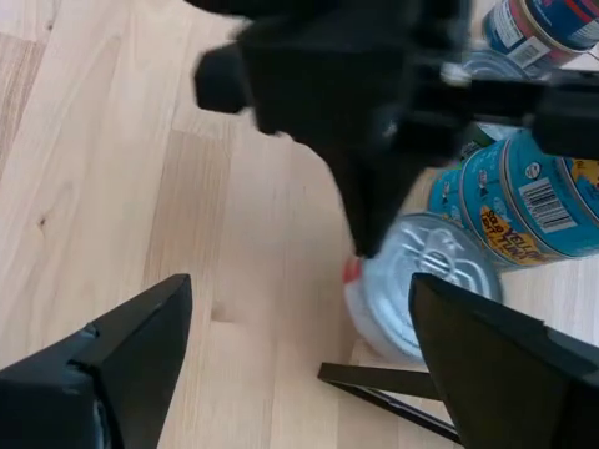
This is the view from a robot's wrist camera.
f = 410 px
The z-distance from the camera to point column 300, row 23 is 0.121 m.
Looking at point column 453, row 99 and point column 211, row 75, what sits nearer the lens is point column 453, row 99.
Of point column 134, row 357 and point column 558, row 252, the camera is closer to point column 134, row 357.
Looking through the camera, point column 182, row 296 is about 0.095 m away.
